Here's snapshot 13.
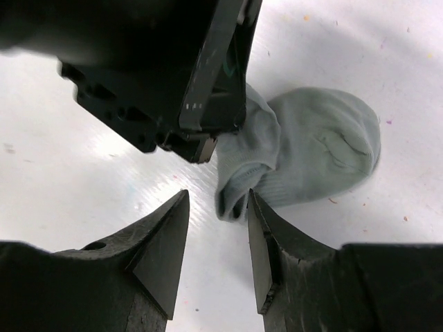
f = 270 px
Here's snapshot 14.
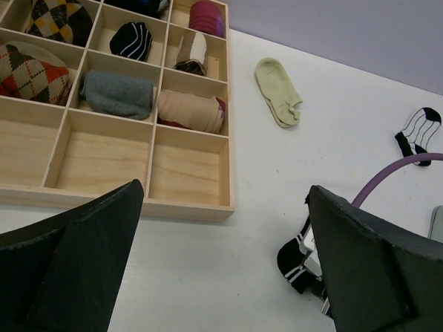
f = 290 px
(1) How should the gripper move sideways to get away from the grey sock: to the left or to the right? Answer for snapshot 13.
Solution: left
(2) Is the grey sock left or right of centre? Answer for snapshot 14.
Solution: left
